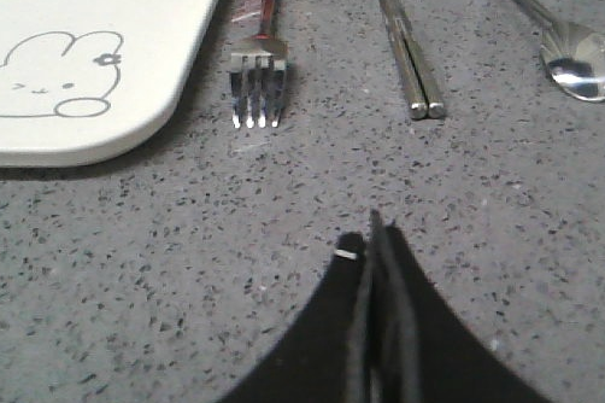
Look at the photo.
Query: Should the end effector go left or right so it's aligned with the spoon at [559, 39]?
Result: Right.
Query: Does the fork at [265, 44] lie closer than 0.4 m to the tips of the claw? Answer yes or no.
Result: Yes.
Query: With respect to the gripper, is the tray at [89, 21] located on the left or on the right?
Result: Left.
Query: How far does the hand have to reach forward to get level with the tray at [89, 21]?
Result: 0.195 m.
